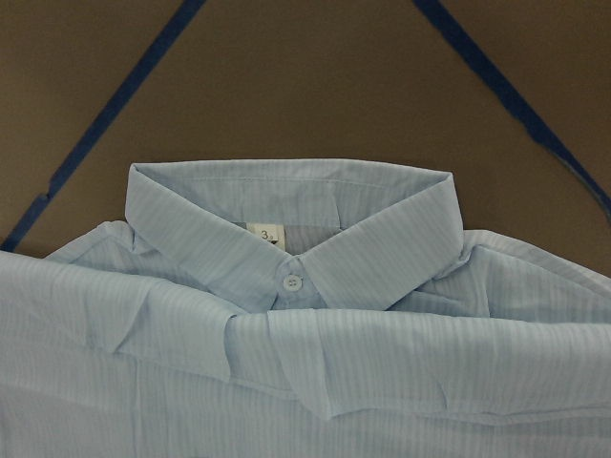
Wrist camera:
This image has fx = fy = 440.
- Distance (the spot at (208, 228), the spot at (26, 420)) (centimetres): 25.7
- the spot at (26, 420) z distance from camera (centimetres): 37.9
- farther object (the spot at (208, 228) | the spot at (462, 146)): spot at (208, 228)
